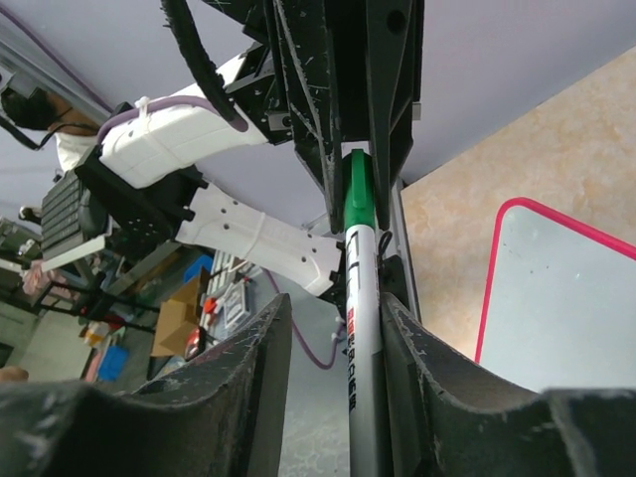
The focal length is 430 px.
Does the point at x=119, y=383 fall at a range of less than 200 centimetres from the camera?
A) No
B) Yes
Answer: A)
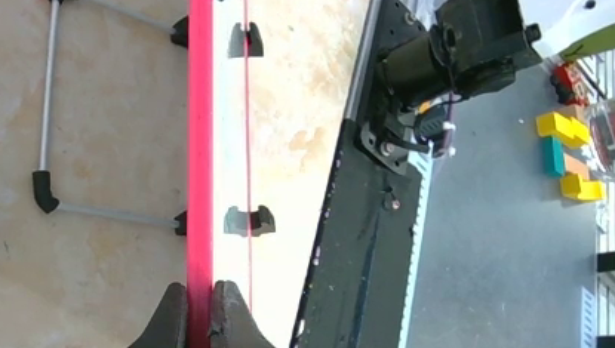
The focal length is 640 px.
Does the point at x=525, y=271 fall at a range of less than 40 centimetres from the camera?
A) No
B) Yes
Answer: A)
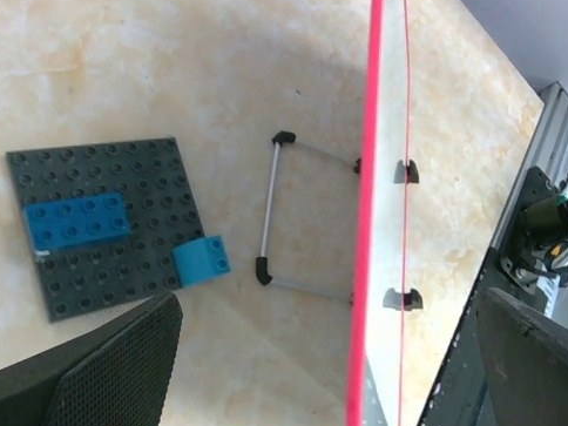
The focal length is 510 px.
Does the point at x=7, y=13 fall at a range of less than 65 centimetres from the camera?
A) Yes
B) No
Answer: A)
